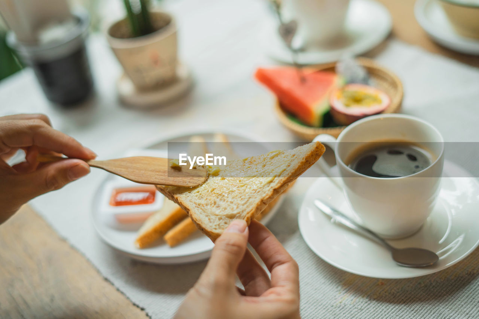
**The white coffee cup seen at <388, 193>: how wide? A rough figure will do.**
approx. 8 centimetres

**Which would the camera see as farther away: the metal spoon or the white ceramic plate seen at <162, 249>?**
the white ceramic plate

**Compute the norm of the vector from the slice of toast seen at <243, 188> to the metal spoon seen at <396, 252>. A rough figure will do.**
approx. 13 centimetres

